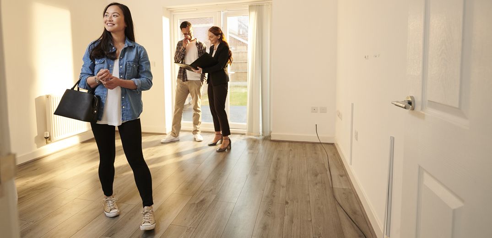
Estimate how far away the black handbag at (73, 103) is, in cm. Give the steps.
Opposite edges: (53, 112), (98, 112)
Real span ≈ 25.9 cm
Span in pixels = 98 - 53 = 45 px
Focal length ≈ 310 px
Distance from the camera = focal length × real span / span in pixels = 310 × 25.9 / 45 = 178.4 cm
